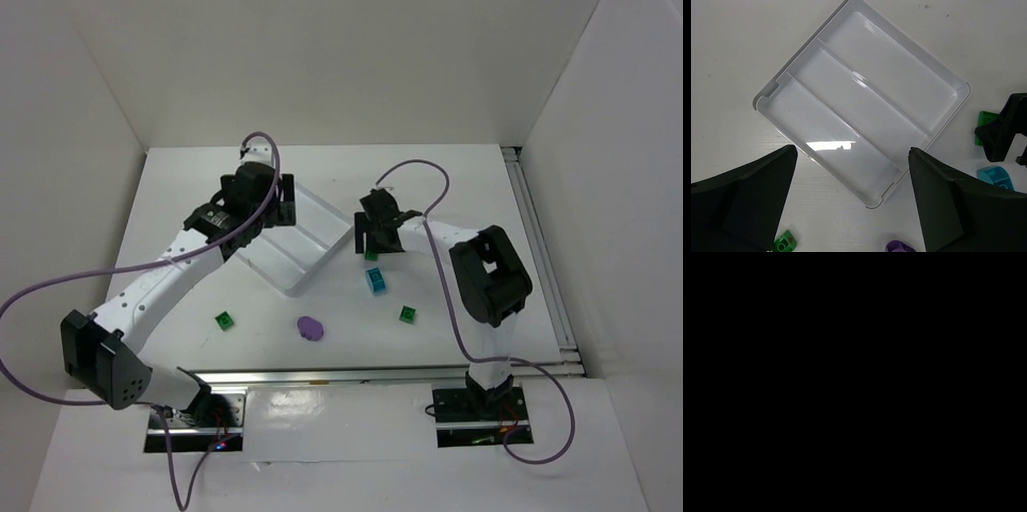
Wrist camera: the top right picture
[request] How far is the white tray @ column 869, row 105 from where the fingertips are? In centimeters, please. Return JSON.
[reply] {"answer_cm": 23.6}
